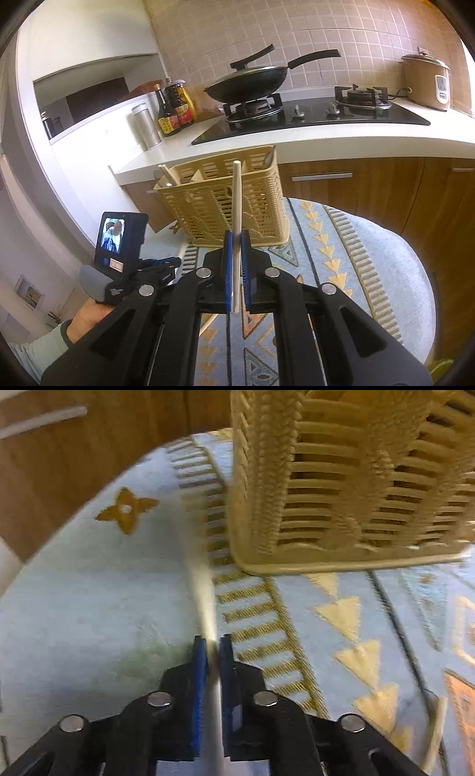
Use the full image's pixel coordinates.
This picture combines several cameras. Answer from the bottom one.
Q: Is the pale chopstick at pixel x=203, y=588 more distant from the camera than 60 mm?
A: yes
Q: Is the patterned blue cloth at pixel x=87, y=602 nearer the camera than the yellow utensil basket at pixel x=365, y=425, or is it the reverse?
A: yellow utensil basket
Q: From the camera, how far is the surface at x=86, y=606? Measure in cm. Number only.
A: 13.9
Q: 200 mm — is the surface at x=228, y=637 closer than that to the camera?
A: yes
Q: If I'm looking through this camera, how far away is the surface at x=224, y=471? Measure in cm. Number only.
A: 18.9
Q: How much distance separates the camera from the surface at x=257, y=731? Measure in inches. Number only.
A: 2.9
